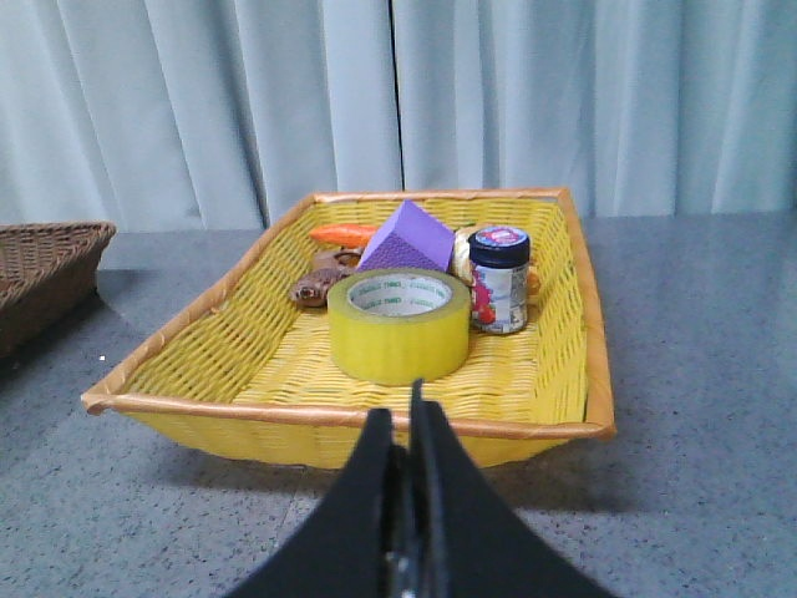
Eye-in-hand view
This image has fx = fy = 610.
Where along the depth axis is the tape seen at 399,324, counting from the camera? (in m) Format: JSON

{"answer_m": 0.429}

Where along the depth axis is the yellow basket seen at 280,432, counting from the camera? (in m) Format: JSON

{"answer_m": 0.343}

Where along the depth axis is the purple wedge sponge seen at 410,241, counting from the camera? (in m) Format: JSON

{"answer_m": 0.526}

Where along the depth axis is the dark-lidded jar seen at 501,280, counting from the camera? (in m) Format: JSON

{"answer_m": 0.482}

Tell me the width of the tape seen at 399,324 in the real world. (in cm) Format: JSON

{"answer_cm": 10.5}

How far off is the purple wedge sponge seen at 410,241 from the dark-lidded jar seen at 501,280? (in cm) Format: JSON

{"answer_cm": 9.0}

